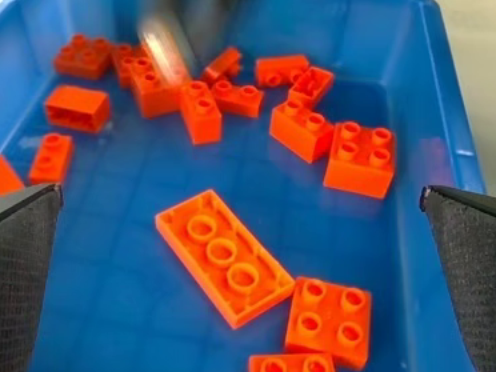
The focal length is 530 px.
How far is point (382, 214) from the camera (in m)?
0.248
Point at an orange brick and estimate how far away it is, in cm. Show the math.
Location: (238, 274)
Opposite edges: (185, 202), (266, 309)
Apparent size = sqrt((266 - 185)^2 + (309 - 202)^2) = 134 px
Physical size: about 6.0 cm
Depth = focal length * physical size / apparent size = 530 * 6.0 / 134 = 23.7 cm
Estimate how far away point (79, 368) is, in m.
0.199
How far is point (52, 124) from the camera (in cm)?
29.7
